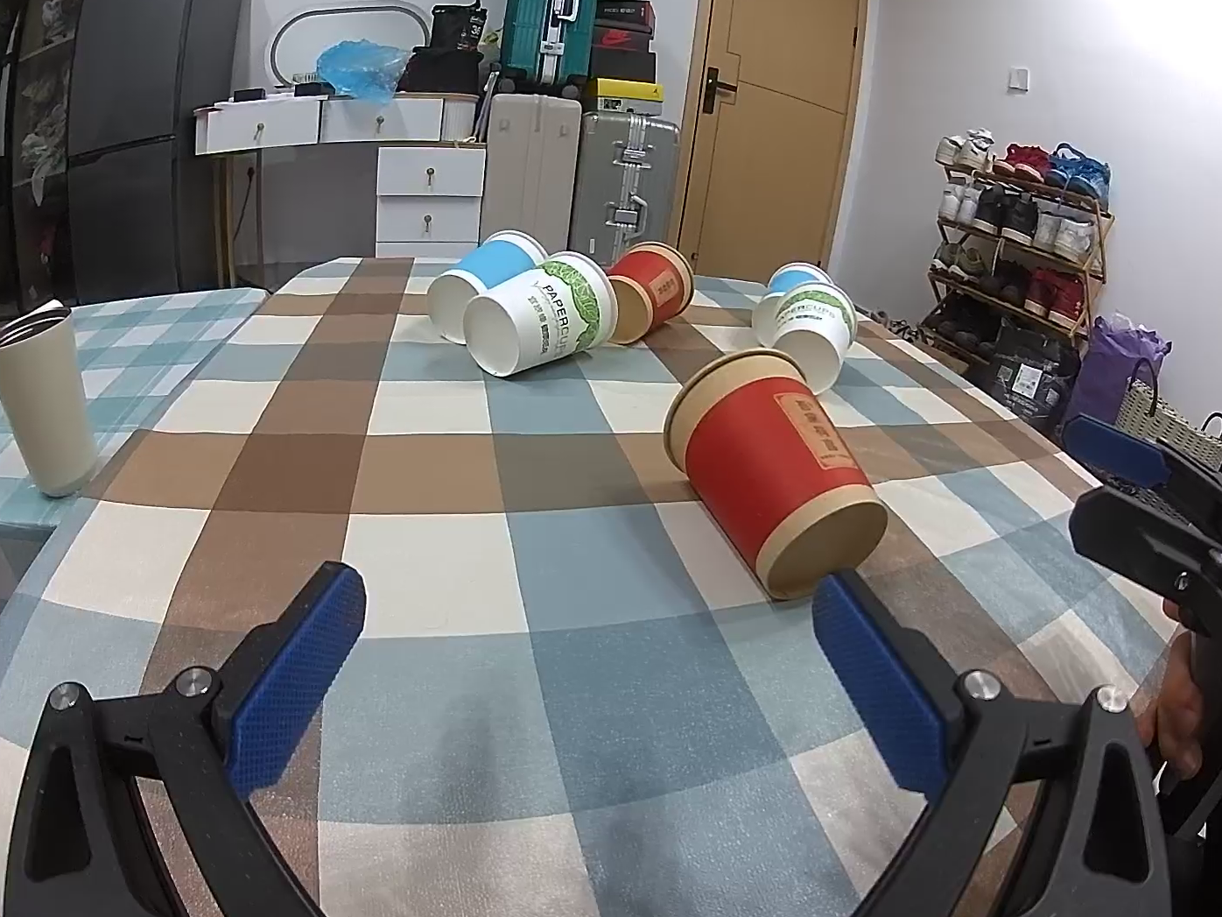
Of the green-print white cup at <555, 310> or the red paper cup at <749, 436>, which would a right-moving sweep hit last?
the red paper cup
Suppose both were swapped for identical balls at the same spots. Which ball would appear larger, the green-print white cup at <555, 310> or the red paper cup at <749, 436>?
the red paper cup
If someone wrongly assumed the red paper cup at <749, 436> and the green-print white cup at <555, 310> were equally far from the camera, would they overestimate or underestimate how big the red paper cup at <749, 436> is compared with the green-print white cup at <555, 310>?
overestimate
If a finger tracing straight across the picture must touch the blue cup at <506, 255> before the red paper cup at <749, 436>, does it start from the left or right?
left
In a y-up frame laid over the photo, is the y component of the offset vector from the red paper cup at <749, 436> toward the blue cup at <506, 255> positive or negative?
positive
